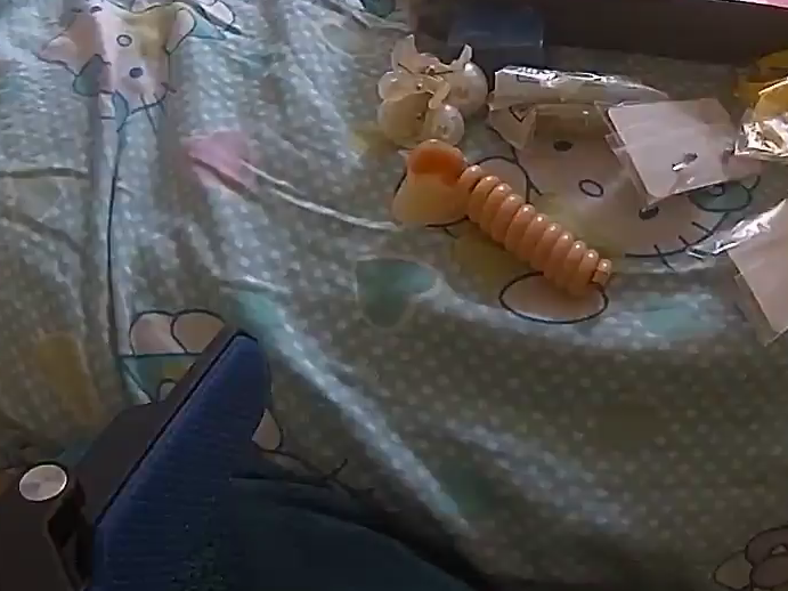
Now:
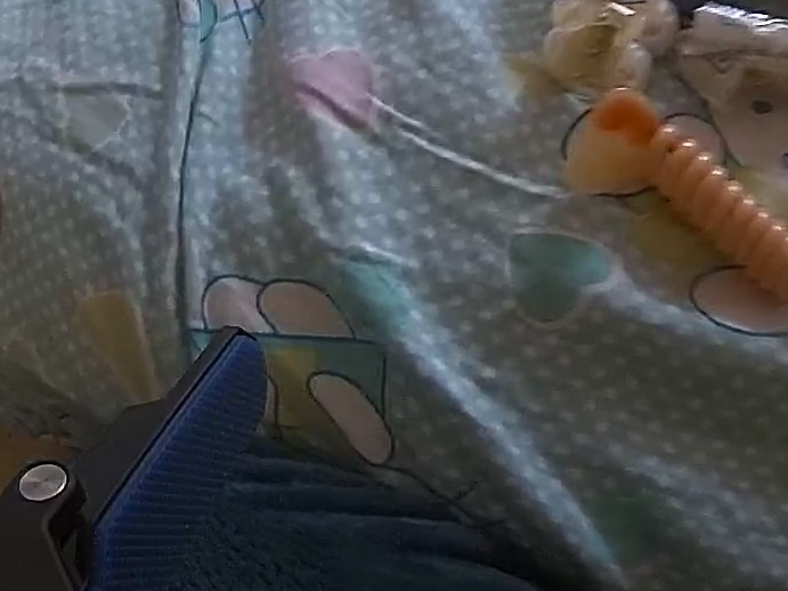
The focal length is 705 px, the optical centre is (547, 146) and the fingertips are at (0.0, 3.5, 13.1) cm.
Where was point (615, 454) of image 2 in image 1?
[451, 427]
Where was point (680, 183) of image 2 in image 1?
[483, 211]
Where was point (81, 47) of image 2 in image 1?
[21, 140]
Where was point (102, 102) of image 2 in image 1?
[41, 183]
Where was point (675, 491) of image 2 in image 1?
[503, 454]
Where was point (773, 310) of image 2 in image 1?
[569, 304]
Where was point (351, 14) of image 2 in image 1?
[231, 101]
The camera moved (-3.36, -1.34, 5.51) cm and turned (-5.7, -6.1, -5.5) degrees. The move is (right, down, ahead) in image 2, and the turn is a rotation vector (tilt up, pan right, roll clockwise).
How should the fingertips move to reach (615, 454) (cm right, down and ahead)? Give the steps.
Match in image 1: (451, 427)
Lens distortion: large, but it mostly cancels out here
Corrected for the turn = (451, 427) rotated by (5.7, 6.1, 5.5) degrees = (506, 340)
Shift in y = 340 - 454 = -114 px
Pixels from centre = 340 - 146 = 194 px
Depth = (focal length * move down - pixels from centre * move ahead) / shift = (705 * (-1.34) - 194 * 5.51) / (-114) = (-944.7 - 1068.94) / (-114) = -2013.64 / (-114) = 17.7 cm
Right of the camera ~ 1.8 cm
Down from the camera ~ 8.3 cm
Offset = (right, down, depth) - fingertips = (1.8, 8.3, 17.7) - (0.0, 3.5, 13.1) = (1.8, 4.8, 4.6) cm
Between the fingers? no
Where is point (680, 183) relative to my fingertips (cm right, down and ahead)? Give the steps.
Match in image 1: (483, 211)
Lens distortion: small
Corrected for the turn = (483, 211) rotated by (5.7, 6.1, 5.5) degrees = (556, 138)
Shift in x = 556 - 680 = -124 px
Pixels from centre = 556 - 547 = 9 px
Depth = (focal length * move right - pixels from centre * move ahead) / shift = (705 * (-3.36) - 9 * 5.51) / (-124) = (-2368.8 - 49.59) / (-124) = -2418.39 / (-124) = 19.5 cm
Right of the camera = (x - centre x) * depth / focal length = (680 - 547) * 19.5 / 705 = 3.7 cm
Down from the camera = (y - centre y) * depth / focal length = (183 - 146) * 19.5 / 705 = 1.0 cm
Offset = (right, down, depth) - fingertips = (3.7, 1.0, 19.5) - (0.0, 3.5, 13.1) = (3.7, -2.5, 6.4) cm
Between the fingers? no
